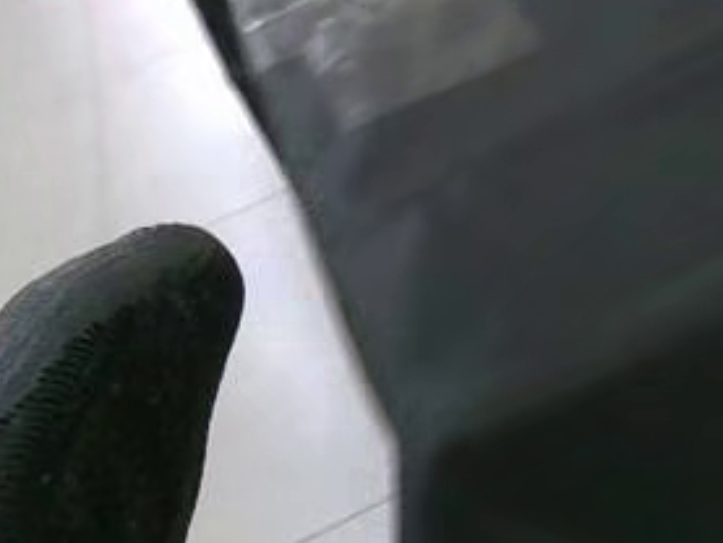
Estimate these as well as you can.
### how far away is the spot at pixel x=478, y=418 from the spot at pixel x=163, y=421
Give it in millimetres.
about 110 mm

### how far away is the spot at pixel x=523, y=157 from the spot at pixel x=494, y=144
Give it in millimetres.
about 10 mm

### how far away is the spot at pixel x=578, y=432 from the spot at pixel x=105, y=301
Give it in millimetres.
about 125 mm

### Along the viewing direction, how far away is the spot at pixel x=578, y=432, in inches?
about 7.5 in

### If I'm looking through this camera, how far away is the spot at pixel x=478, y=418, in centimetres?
about 19.1 cm

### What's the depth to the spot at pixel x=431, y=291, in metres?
about 0.219 m

